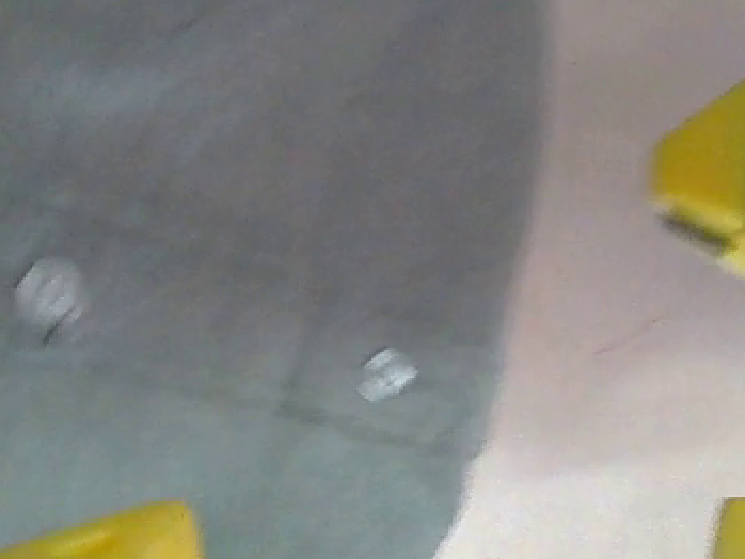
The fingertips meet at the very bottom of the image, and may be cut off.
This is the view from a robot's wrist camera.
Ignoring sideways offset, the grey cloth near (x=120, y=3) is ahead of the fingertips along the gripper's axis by 0.140 metres.
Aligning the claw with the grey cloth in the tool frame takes 0.081 metres to the left and 0.033 metres up.
